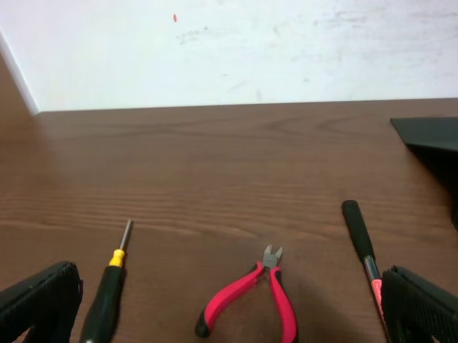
the screwdriver located at <111, 285> horizontal offset from tool tip (inches) = left by 4.3
left-right and up-down from the gripper axis to the red pliers located at <253, 292> (inches) = right by 0.8; down by 5.8
Camera frame vertical offset sign from the tool axis for the screwdriver located at <111, 285> = down
the screwdriver located at <111, 285> offset from the gripper tips along pointing direction (inches) = 5.3
sideways move to the hammer located at <359, 237> (inches) = right by 4.9
